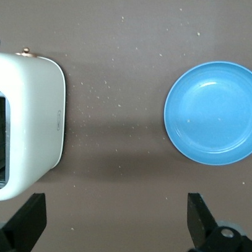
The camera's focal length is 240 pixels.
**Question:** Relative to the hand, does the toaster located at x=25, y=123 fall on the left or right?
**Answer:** left

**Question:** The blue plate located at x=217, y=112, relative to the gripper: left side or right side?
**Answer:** right

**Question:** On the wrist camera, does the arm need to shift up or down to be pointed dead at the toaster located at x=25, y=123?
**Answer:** up

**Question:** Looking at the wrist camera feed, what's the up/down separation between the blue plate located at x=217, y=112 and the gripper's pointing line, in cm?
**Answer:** up by 2.6 cm

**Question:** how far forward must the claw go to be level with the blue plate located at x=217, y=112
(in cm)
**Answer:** about 30.6 cm

